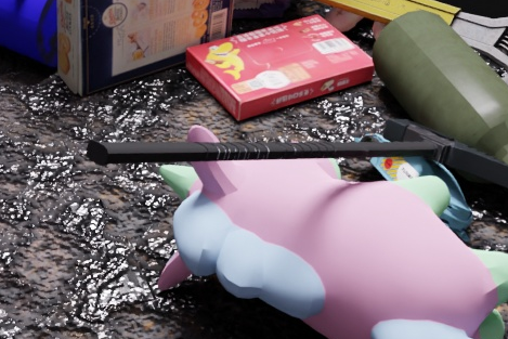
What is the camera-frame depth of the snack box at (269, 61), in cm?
82.3
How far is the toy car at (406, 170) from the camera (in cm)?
68.8
